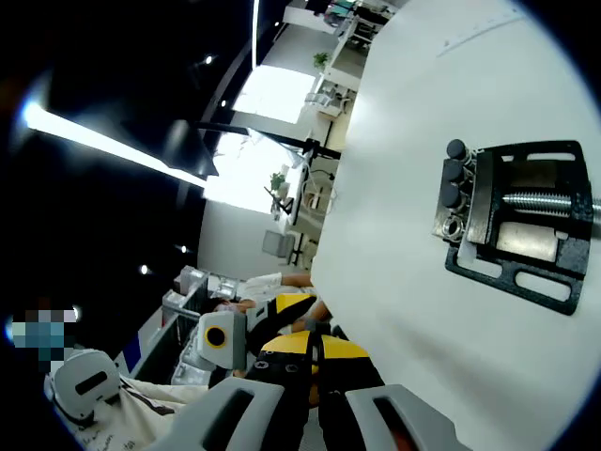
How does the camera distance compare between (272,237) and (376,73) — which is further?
(272,237)

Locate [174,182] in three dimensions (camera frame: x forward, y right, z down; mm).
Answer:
(2583, -2180, -882)

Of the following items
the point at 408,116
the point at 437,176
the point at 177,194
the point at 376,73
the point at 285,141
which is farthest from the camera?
the point at 177,194

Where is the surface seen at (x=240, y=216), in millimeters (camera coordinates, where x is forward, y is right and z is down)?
(3610, -1302, -396)

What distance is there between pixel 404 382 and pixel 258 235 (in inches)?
146.42

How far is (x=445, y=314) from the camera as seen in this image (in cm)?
16.1

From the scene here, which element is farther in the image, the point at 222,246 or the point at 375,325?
the point at 222,246

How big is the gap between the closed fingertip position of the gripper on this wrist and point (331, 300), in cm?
38.0

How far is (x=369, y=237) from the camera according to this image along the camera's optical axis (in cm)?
36.3

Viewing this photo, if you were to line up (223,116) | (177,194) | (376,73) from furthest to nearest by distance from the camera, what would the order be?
(223,116), (177,194), (376,73)

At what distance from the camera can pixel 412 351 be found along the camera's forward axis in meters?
0.19

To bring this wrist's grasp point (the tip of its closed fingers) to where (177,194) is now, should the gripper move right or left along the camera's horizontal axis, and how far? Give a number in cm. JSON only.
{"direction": "left", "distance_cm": 221.3}

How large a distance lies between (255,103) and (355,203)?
4.12 m

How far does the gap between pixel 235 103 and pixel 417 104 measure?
4318mm

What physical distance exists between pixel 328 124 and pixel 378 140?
3.88 metres

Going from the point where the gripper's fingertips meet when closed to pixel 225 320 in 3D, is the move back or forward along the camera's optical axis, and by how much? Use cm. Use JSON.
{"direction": "forward", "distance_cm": 8.7}

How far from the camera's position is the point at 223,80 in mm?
2553

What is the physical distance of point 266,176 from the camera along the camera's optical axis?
3.51 m

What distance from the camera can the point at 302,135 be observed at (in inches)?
142.99

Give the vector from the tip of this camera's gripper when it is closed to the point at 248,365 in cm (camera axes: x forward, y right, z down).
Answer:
(7.5, -7.9, 9.7)

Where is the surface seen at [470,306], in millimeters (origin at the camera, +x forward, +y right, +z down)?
(132, 150, 65)

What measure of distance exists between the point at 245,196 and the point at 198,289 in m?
2.61

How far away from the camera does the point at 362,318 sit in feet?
1.06

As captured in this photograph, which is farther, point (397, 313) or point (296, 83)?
point (296, 83)

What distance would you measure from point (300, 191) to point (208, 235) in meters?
3.50

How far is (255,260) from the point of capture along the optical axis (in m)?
3.82

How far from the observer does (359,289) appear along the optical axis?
1.185 feet
